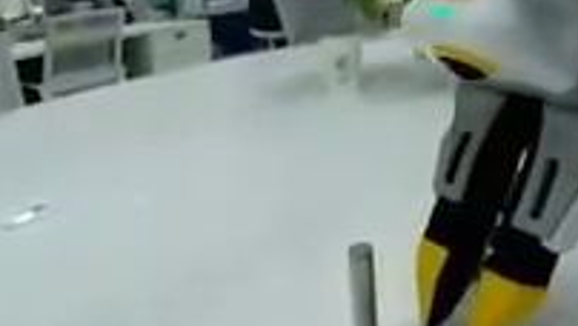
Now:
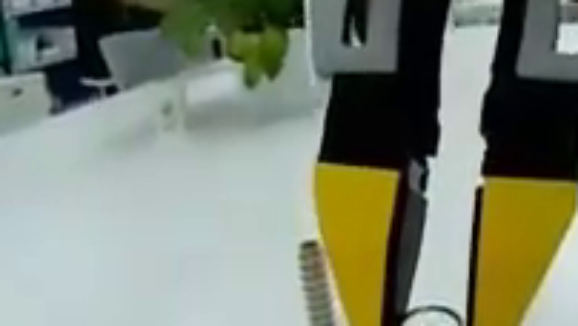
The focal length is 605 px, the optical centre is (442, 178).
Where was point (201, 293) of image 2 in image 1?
[364, 220]
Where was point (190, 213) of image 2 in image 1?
[357, 154]
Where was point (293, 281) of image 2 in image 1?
hidden
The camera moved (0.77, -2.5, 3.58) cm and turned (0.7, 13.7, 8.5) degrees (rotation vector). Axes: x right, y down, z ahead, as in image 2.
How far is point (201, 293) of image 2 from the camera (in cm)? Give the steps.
Match in image 1: (364, 220)
Lens distortion: too large to triangulate
Depth by eye ≈ 38.1 cm
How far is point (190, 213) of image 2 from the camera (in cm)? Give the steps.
Match in image 1: (357, 154)
Lens distortion: too large to triangulate
Depth by eye ≈ 52.8 cm
